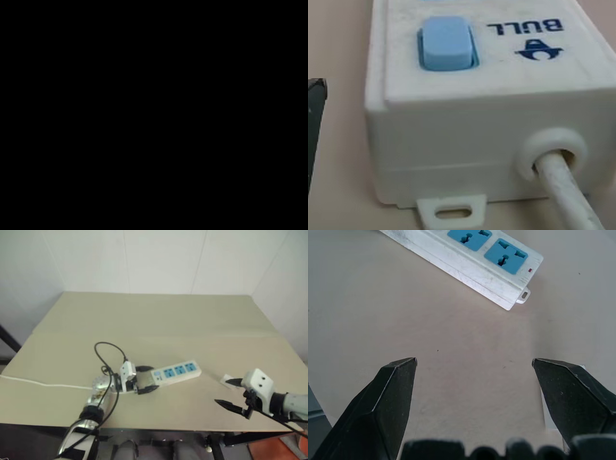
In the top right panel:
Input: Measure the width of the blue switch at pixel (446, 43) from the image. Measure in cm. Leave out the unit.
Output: 1.2
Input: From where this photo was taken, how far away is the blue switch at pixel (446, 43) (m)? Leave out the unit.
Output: 0.095
